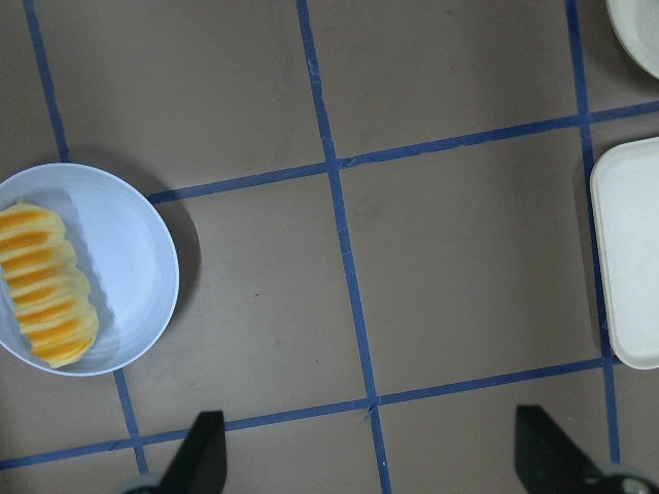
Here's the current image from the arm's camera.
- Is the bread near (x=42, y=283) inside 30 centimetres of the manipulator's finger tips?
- No
